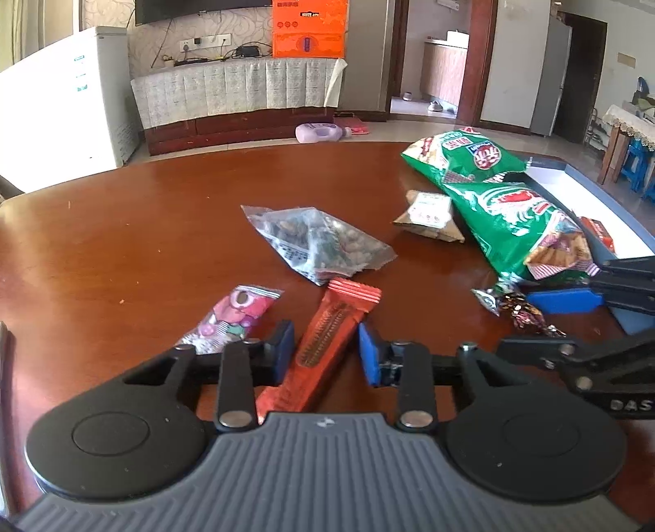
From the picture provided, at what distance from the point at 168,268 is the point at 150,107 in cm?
167.3

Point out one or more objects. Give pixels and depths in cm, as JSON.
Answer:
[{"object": "desk", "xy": [123, 229], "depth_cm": 24.4}, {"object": "red-orange bar packet", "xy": [328, 348], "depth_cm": 15.2}]

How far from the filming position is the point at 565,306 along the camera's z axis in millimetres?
168

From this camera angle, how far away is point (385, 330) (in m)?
0.18

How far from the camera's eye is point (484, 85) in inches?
85.15

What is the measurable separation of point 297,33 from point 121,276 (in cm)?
167.4

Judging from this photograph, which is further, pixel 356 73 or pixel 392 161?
pixel 356 73

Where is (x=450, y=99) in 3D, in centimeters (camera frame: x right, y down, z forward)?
(131.9, -168.3, 276.6)

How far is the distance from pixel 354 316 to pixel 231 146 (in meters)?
1.70

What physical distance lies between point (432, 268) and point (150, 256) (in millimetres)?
224

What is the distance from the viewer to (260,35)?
1.59m

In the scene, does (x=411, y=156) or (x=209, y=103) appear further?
(x=209, y=103)

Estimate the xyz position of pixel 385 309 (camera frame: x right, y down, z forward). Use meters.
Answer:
(0.037, 0.034, 0.190)

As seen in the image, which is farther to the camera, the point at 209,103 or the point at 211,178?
the point at 209,103

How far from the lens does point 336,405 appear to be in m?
0.14

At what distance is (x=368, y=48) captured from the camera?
177.9 cm

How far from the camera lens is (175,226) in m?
0.25

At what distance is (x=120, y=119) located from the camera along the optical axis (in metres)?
1.32
